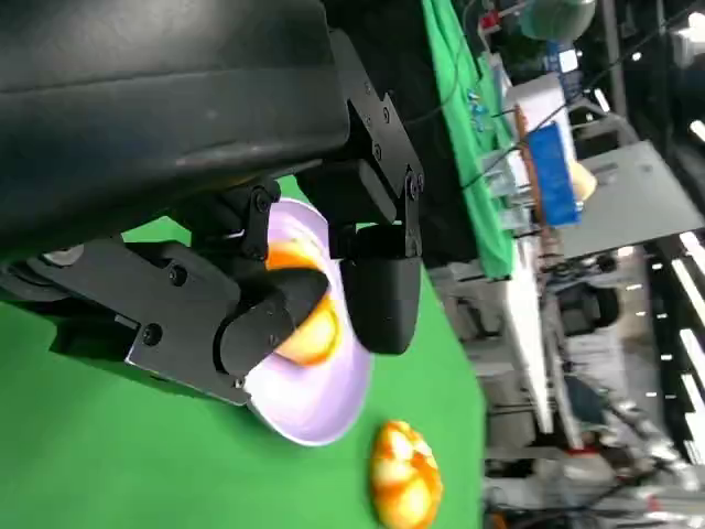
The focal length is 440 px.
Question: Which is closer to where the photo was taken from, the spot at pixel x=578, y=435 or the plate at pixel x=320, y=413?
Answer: The plate at pixel x=320, y=413.

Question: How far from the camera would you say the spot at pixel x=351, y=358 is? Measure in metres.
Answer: 0.414 metres.

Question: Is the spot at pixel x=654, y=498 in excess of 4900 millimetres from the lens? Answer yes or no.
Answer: No.

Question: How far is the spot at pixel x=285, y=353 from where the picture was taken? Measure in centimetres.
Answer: 32.2 centimetres.

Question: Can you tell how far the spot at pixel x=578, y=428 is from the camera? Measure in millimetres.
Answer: 2460 millimetres.

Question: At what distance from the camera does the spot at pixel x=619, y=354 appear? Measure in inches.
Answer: 169.9 inches.

